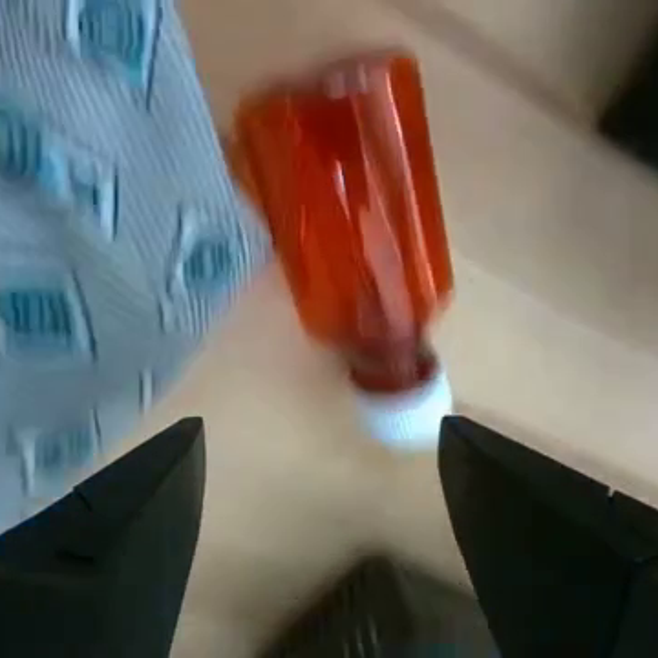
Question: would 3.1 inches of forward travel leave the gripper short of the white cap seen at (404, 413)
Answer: nope

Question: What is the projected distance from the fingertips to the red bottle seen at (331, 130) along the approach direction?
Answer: 1.3 inches

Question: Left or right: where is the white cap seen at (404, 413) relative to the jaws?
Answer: right

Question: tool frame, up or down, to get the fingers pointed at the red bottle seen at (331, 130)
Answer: up

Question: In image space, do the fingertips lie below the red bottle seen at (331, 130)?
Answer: yep

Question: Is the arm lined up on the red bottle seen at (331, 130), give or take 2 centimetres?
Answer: nope

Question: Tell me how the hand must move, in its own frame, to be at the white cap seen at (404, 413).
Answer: right: 1.0 inches, then down: 0.9 inches, then forward: 2.1 inches

